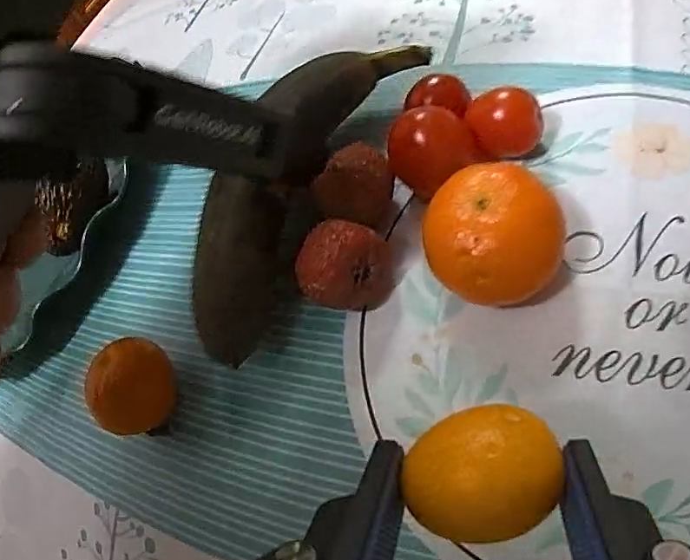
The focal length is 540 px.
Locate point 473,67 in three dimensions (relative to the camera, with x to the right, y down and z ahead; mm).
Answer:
(55, -99, 227)

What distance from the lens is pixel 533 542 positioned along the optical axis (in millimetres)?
133

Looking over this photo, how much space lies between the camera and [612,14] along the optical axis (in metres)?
0.213

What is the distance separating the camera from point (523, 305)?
16.7 centimetres

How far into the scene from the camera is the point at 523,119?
17.7 centimetres

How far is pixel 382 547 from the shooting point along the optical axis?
0.296 feet

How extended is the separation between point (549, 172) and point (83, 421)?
9.28 inches

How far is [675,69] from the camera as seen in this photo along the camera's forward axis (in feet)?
0.606

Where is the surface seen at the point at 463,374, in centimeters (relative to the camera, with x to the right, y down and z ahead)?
(3.7, 3.1, 16.5)

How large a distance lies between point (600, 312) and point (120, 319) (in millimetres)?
214

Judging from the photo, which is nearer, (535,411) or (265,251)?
(535,411)

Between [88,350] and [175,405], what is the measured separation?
0.249 ft

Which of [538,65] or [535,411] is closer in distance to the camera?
[535,411]

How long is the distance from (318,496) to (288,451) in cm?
2.0

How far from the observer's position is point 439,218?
0.158 m

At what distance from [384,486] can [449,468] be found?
1.4 centimetres

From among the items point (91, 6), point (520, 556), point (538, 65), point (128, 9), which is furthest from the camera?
point (91, 6)

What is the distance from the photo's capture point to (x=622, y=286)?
0.155 metres

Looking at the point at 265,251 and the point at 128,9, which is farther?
the point at 128,9

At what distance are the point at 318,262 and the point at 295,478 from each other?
7.3 cm

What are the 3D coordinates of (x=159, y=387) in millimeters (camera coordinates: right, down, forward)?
(-72, 38, 191)

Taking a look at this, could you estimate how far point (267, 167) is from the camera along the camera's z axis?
5.18 inches

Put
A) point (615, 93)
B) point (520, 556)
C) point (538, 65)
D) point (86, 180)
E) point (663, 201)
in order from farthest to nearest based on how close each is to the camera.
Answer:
1. point (86, 180)
2. point (538, 65)
3. point (615, 93)
4. point (663, 201)
5. point (520, 556)
